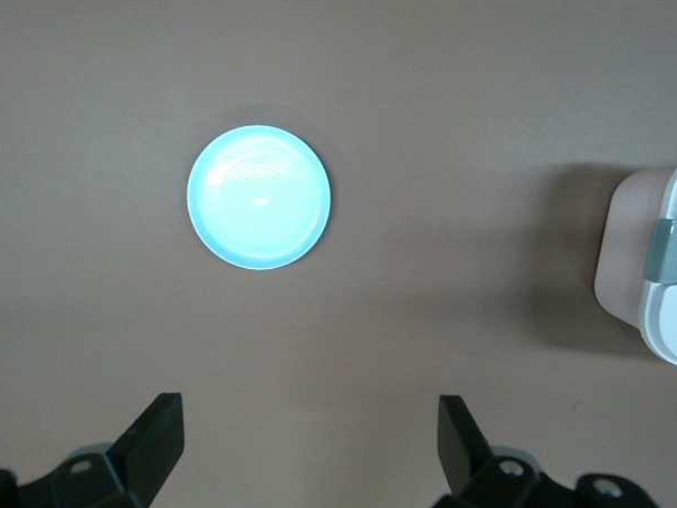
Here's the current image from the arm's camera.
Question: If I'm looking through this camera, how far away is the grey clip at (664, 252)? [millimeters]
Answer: Approximately 427 mm.

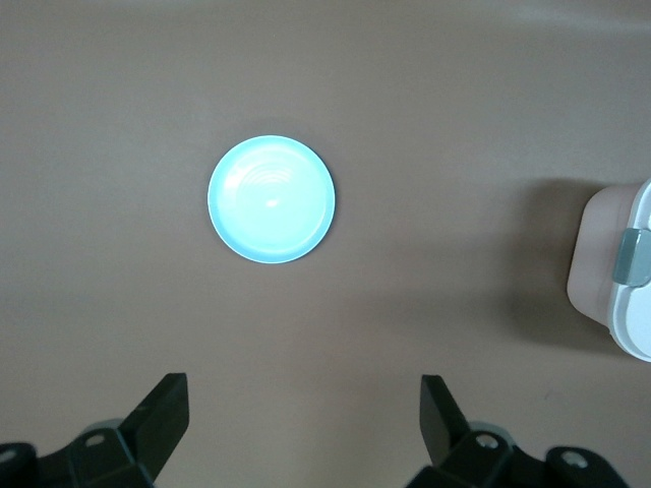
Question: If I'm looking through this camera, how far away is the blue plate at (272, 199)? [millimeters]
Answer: Approximately 585 mm.

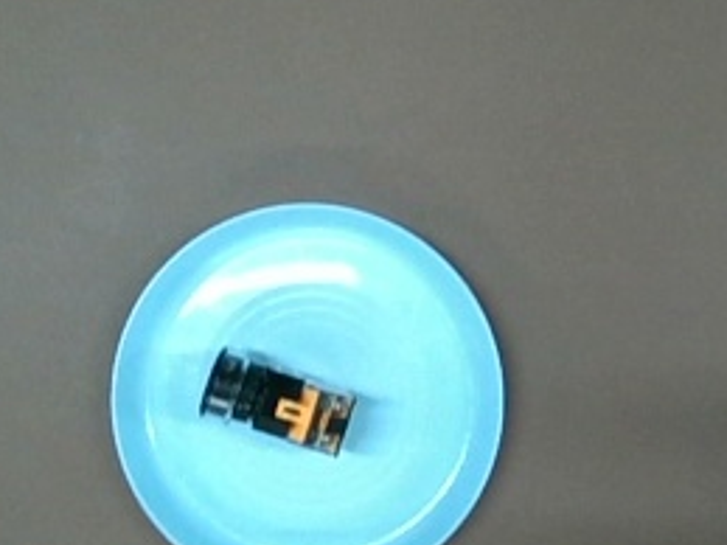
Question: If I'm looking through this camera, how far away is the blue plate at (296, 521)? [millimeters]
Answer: Approximately 525 mm.

